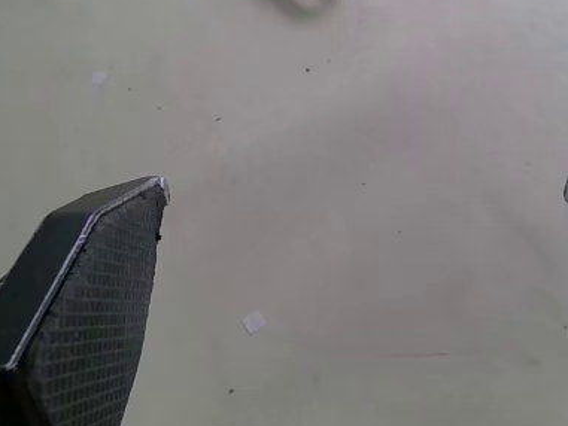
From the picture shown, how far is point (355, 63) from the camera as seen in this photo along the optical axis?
0.590ft

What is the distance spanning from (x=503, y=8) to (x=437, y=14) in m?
0.022

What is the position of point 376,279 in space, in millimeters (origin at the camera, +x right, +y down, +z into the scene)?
(22, 16, 142)

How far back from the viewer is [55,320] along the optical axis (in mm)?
65

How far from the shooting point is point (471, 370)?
12.6 cm

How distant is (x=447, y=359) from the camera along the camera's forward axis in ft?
0.424

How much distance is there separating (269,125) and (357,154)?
0.089ft

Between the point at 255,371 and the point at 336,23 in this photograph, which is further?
the point at 336,23

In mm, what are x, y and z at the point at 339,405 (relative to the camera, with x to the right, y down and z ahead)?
(12, 41, 130)

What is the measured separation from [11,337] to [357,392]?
8.6cm

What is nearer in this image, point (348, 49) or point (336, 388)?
point (336, 388)

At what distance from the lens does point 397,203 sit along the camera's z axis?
152 mm

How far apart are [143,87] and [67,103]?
0.076 ft

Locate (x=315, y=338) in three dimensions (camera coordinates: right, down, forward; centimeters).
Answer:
(0.7, 2.9, 13.7)

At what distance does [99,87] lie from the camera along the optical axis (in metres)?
0.181

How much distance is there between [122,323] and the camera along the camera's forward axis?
0.268ft

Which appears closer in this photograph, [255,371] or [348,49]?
[255,371]

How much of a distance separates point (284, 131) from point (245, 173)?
1.8cm

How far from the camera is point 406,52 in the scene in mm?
181

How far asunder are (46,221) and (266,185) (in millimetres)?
85

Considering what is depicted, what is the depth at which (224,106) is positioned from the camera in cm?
17.4
